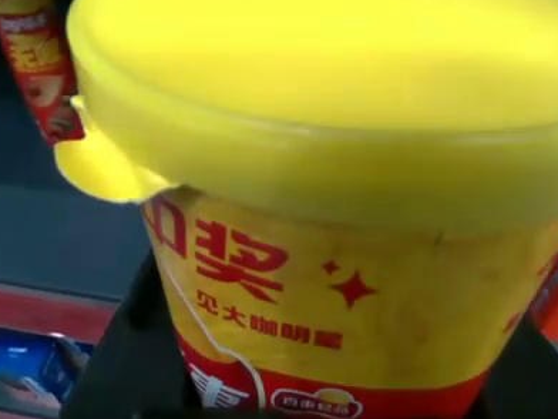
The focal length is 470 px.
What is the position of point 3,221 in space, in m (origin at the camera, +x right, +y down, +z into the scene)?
(-0.294, 0.013, 0.490)

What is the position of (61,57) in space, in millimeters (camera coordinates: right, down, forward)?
(-238, -167, 503)

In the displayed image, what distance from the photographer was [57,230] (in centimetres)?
48.1

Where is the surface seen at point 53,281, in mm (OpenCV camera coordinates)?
(-214, 68, 438)

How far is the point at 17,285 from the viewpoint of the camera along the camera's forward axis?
17.14 inches

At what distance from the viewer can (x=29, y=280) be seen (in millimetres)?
439

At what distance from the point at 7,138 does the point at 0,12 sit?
0.183 m

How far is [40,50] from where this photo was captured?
0.483m

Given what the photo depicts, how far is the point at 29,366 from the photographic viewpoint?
0.670 m

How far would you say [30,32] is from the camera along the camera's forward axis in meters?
0.469

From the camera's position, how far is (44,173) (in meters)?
0.541

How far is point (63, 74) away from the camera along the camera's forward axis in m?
0.514

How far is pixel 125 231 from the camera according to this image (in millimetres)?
479
